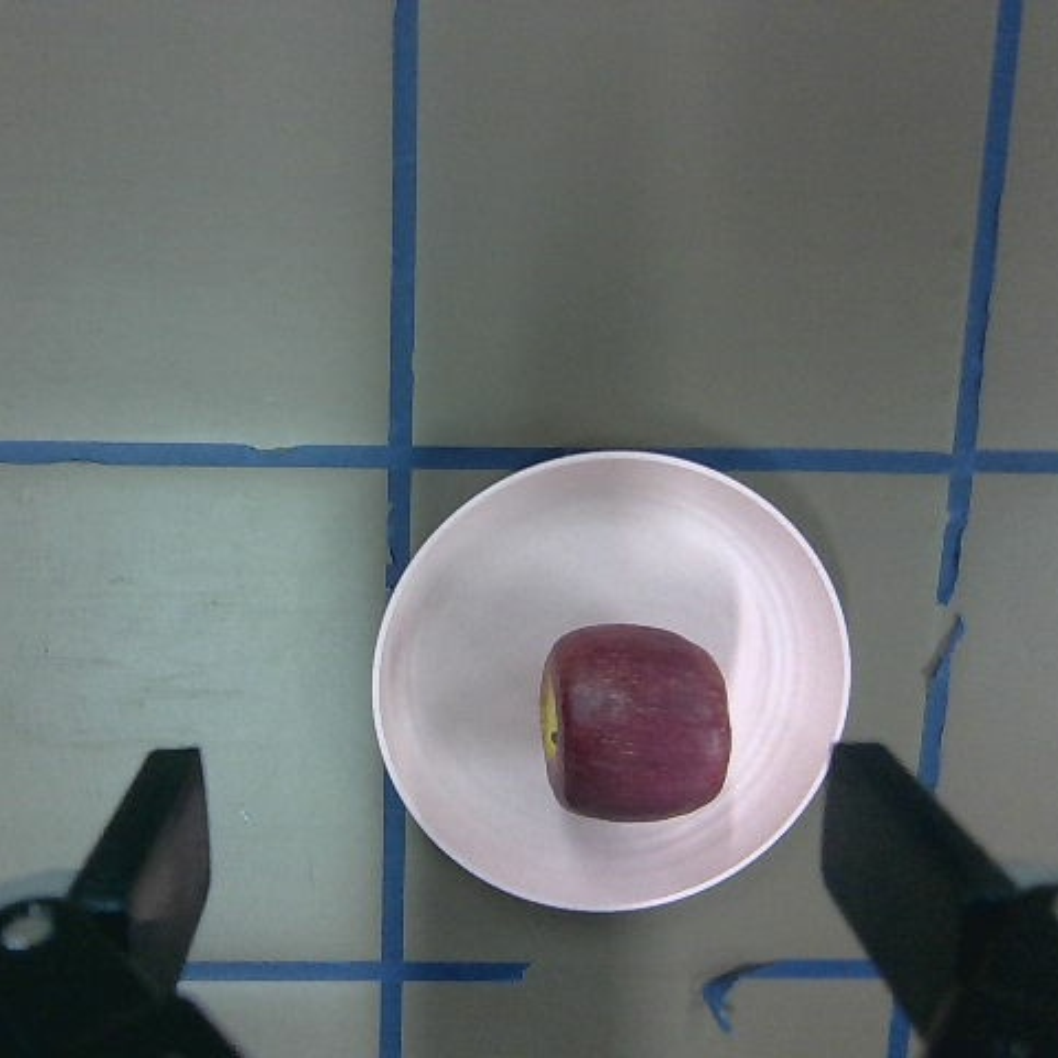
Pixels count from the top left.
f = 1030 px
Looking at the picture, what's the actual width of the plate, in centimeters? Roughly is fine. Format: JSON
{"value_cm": 20}
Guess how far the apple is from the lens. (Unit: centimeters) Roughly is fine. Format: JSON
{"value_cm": 37}
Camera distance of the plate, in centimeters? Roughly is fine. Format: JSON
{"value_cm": 44}
